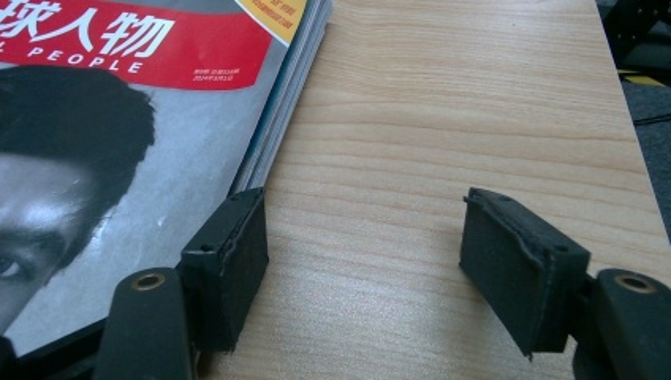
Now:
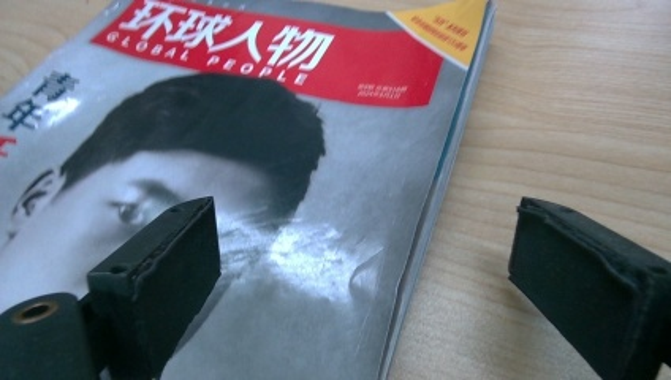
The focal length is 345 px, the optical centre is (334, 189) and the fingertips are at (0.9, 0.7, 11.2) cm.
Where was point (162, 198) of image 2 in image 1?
out of view
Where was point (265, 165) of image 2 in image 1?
[87, 161]
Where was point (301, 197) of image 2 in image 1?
[124, 190]
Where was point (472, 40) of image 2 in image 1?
[297, 18]
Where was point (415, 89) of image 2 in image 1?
[245, 70]
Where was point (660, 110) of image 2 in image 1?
[474, 77]
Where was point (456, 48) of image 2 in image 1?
[284, 26]
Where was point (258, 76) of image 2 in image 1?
[88, 67]
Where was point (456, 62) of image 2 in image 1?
[281, 40]
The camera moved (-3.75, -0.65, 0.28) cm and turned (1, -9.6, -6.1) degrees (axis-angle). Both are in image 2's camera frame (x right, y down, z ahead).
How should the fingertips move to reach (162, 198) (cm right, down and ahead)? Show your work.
Match in image 1: out of view, so can't triangulate
Depth: about 12.5 cm
Right of the camera = (x - centre x) * depth / focal length = (162 - 334) * 12.5 / 345 = -6.2 cm
Down from the camera = (y - centre y) * depth / focal length = (198 - 189) * 12.5 / 345 = 0.3 cm
From the fingertips = (right, down, depth) - fingertips = (-6.2, 0.3, 12.5) - (0.9, 0.7, 11.2) = (-7.1, -0.4, 1.3) cm
Between the fingers? no
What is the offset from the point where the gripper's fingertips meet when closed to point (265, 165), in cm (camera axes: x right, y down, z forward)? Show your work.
Match in image 1: (87, 161)
Lens distortion: small
Corrected for the turn = (87, 161) rotated by (-1, 9.6, 6.1) degrees = (169, 149)
Parallax in x = 169 - 265 = -96 px
Pixels from centre = 169 - 334 = -165 px
Depth = (focal length * move right - pixels from centre * move ahead) / parallax = (345 * (-3.75) - (-165) * 0.28) / (-96) = (-1293.75 - (-46.2)) / (-96) = -1247.55 / (-96) = 13.0 cm
Right of the camera = (x - centre x) * depth / focal length = (265 - 334) * 13.0 / 345 = -2.6 cm
Down from the camera = (y - centre y) * depth / focal length = (165 - 189) * 13.0 / 345 = -0.9 cm
From the fingertips = (right, down, depth) - fingertips = (-2.6, -0.9, 13.0) - (0.9, 0.7, 11.2) = (-3.5, -1.6, 1.8) cm
Between the fingers? no
